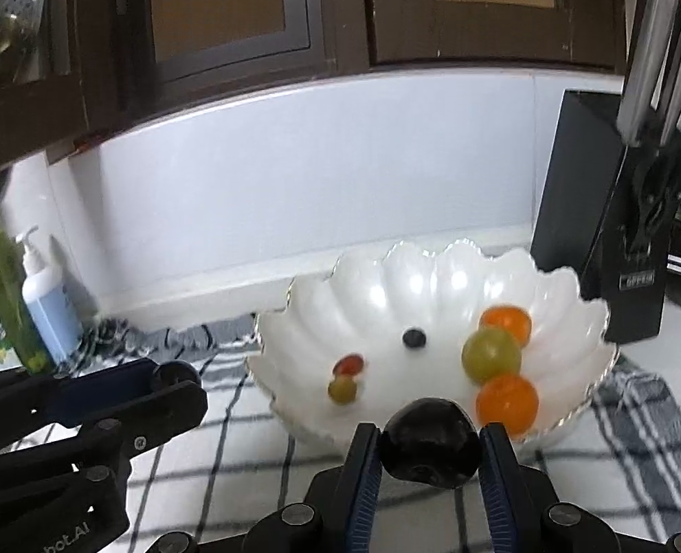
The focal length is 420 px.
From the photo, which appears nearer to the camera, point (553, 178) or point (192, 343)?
point (553, 178)

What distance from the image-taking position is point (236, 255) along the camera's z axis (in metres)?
0.496

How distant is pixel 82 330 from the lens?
19.09 inches

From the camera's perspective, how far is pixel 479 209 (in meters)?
0.479

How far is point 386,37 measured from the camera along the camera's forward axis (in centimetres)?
44.9

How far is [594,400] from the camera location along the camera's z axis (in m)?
0.283

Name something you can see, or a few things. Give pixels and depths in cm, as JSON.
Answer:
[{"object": "knife block", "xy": [613, 232], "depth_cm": 30.3}]

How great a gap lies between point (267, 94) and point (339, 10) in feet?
0.464

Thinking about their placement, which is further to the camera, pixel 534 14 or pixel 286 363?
pixel 534 14

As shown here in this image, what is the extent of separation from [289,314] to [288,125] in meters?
0.202

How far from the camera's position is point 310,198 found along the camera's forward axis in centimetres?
47.1

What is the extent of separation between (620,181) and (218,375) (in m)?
0.403

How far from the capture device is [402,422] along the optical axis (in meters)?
0.114

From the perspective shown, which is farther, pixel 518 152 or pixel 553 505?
pixel 518 152

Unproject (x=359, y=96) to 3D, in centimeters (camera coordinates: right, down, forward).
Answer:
(1.2, -19.1, 42.3)

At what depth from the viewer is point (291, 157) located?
0.450 metres

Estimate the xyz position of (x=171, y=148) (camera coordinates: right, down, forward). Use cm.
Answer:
(-19.5, -14.4, 43.8)

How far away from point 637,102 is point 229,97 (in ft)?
1.386
